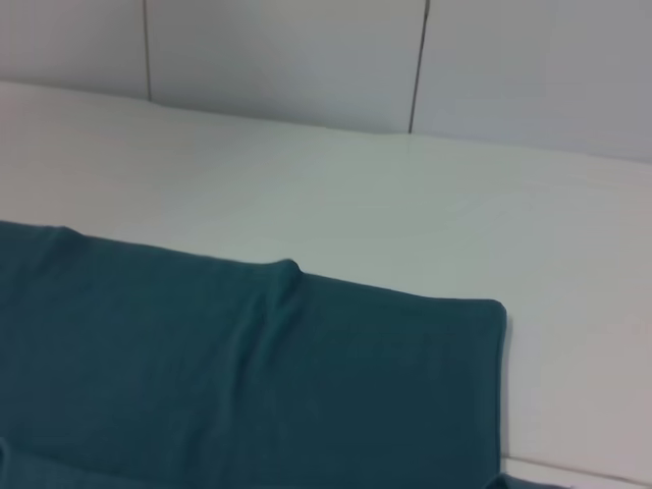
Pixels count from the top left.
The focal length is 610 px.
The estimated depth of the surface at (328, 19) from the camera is 82 cm.
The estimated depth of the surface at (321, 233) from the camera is 55 cm.
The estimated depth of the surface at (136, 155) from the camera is 71 cm.
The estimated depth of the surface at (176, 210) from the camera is 58 cm.
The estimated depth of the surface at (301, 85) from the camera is 86 cm.
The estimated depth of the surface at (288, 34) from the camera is 83 cm.
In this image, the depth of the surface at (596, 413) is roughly 36 cm.
